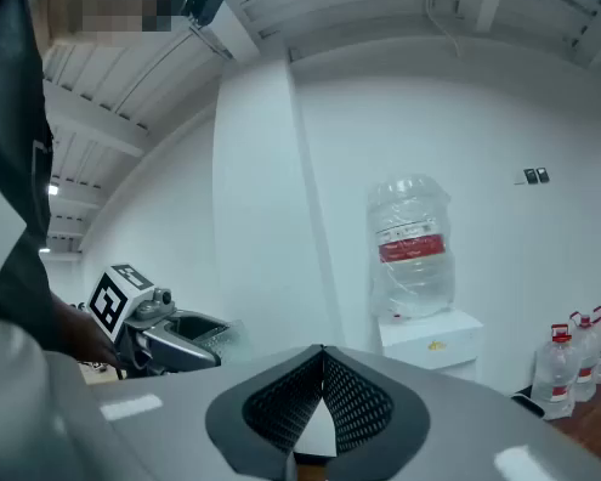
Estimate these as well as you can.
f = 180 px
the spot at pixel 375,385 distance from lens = 55 millimeters
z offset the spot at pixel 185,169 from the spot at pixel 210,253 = 252 millimeters
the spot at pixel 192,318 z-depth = 248 millimeters
